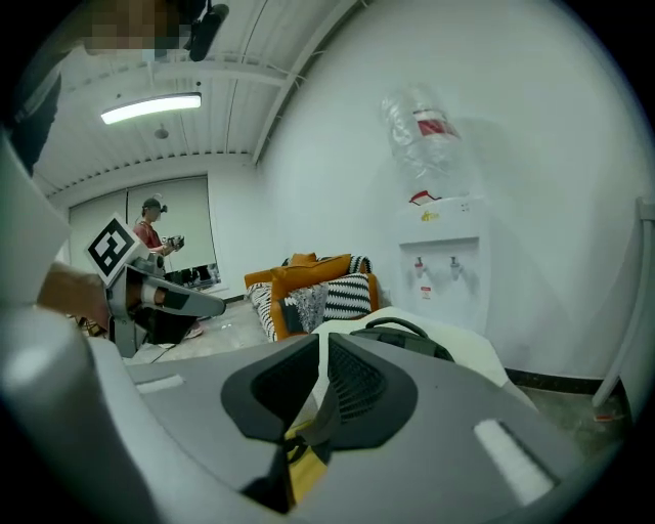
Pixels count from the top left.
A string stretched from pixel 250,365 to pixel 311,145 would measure 6 ft.
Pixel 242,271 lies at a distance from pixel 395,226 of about 9 ft.
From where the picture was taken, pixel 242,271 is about 9 ft away.
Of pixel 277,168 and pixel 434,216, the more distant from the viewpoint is pixel 277,168.
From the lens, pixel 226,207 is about 8 ft away.
